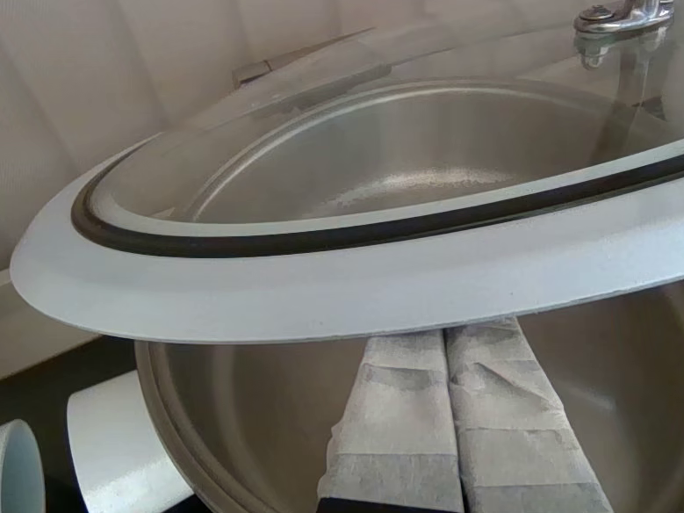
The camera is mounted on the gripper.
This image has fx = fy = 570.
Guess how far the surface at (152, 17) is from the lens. 41.5 centimetres.
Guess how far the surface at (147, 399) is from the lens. 24.4 centimetres.
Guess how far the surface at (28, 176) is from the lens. 44.4 centimetres.
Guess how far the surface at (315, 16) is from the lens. 45.7 centimetres.
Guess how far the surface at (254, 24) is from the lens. 44.3 centimetres.
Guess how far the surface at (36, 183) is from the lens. 45.0 centimetres.
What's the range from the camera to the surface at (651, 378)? 31.4 centimetres.
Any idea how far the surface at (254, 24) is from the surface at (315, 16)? 4.9 centimetres.
